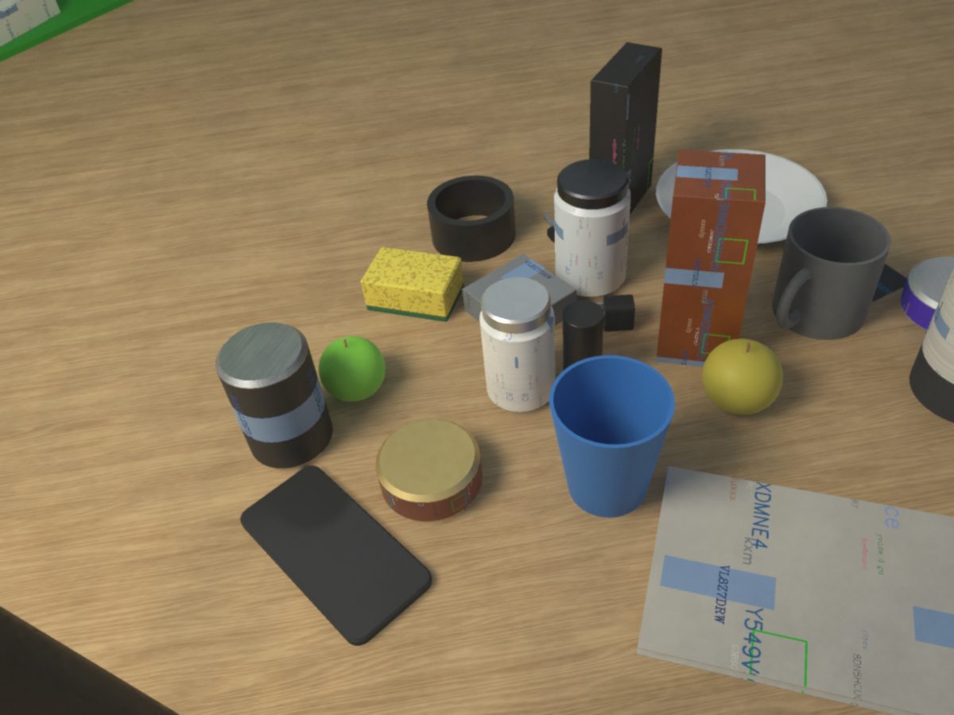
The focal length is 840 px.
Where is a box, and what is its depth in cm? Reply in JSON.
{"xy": [710, 252], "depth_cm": 67.7}
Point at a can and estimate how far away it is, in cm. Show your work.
Pixel: (275, 394)
Opposite edges: (251, 325), (298, 466)
Apparent span = sqrt((298 - 251)^2 + (466 - 325)^2) = 149 px
True span: about 12.5 cm
Depth = focal length * true span / apparent span = 840 * 12.5 / 149 = 70.5 cm
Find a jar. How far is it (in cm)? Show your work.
Pixel: (591, 226)
Opposite edges: (555, 228), (628, 228)
Apparent span = 628 - 555 = 73 px
True span: about 6.9 cm
Depth = focal length * true span / apparent span = 840 * 6.9 / 73 = 79.4 cm
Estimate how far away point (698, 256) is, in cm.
68.2
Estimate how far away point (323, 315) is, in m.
0.861
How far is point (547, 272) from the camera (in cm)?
83.3
